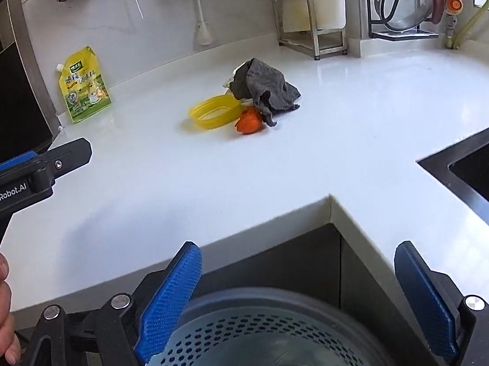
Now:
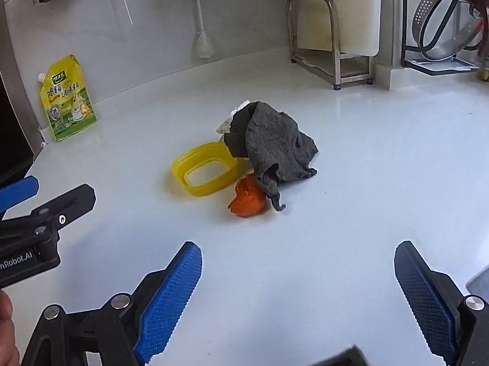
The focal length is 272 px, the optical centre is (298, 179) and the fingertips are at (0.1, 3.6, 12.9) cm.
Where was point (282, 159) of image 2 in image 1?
[273, 96]
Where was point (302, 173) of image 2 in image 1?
[288, 106]
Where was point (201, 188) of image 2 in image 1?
[212, 122]
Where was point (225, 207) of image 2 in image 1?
[231, 128]
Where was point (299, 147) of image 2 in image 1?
[286, 91]
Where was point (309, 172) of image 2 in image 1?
[293, 106]
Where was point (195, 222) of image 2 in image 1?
[208, 142]
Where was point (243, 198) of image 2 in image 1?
[245, 118]
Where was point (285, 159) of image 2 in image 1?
[275, 97]
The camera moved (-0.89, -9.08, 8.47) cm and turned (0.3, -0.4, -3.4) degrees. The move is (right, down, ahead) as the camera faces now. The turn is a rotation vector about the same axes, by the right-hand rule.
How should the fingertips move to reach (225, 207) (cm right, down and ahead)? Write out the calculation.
Match in image 1: (231, 128)
Lens distortion: small
Without the rotation = (231, 128) rotated by (-0.3, 0.4, 3.4) degrees = (236, 126)
Parallax in y = 126 - 207 = -81 px
Pixels from centre = 126 - 179 = -53 px
Depth = (focal length × move down - pixels from centre × move ahead) / parallax = (272 × (-9.08) - (-53) × 8.47) / (-81) = (-2469.76 - (-448.91)) / (-81) = -2020.85 / (-81) = 24.9 cm
Right of the camera ≈ -6.9 cm
Down from the camera ≈ 2.7 cm
Offset = (right, down, depth) - fingertips = (-6.9, 2.7, 24.9) - (0.1, 3.6, 12.9) = (-7.0, -0.9, 12.0) cm
Would closing now pinch that exact spot? no
